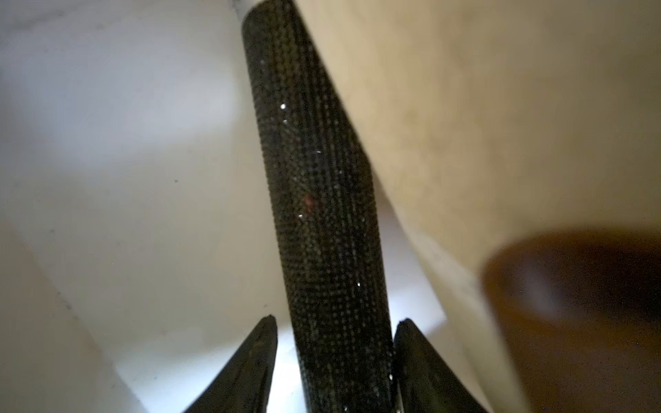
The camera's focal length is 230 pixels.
- the surface at (149, 99) farther than the microphone near (315, 196) by: 1 in
- range to the surface at (83, 84): 3 in
- the surface at (178, 393) camera depth: 4 in
- the surface at (374, 328) distance from viewpoint: 3 in
- camera-to-surface at (337, 187) distance: 3 in
- straight-line distance the microphone near (315, 196) to the surface at (149, 99): 3 in
- camera-to-surface at (73, 186) distance: 4 in
- camera range to the surface at (125, 61): 4 in
